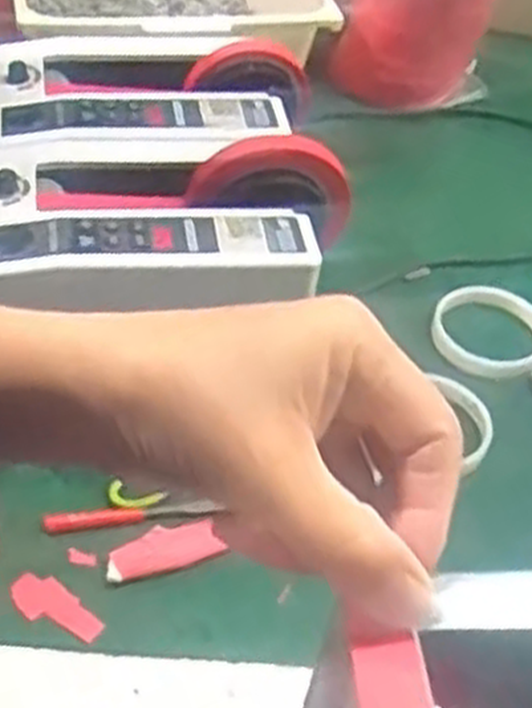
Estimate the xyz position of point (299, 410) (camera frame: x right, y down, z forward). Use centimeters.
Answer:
(0.8, 1.4, 24.8)

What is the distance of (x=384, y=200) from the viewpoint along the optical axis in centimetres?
91.2

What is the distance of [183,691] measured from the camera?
21.65 inches

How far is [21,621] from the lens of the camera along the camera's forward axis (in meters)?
0.576

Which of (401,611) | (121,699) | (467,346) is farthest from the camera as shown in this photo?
(467,346)

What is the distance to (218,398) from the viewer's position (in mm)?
240

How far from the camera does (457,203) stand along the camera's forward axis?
0.924 metres

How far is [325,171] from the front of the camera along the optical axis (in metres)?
0.661

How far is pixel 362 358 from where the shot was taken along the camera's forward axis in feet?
0.830

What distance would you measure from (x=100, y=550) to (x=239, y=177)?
0.245m

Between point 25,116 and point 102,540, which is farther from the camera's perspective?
point 25,116

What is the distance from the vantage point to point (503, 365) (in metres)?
0.762

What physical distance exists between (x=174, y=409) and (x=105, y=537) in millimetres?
395

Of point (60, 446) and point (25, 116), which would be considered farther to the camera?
point (25, 116)

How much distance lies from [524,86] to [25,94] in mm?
660

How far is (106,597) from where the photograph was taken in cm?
59.1

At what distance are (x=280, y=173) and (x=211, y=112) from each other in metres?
0.106

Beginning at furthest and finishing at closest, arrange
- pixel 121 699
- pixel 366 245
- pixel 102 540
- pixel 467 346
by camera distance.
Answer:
1. pixel 366 245
2. pixel 467 346
3. pixel 102 540
4. pixel 121 699

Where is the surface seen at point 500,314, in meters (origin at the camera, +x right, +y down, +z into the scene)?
(0.177, -0.030, 0.786)

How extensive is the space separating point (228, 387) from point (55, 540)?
40.0 centimetres

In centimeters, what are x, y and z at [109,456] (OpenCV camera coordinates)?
(-4.1, 2.7, 26.2)

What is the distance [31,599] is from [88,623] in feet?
0.118

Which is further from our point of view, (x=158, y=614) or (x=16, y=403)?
(x=158, y=614)
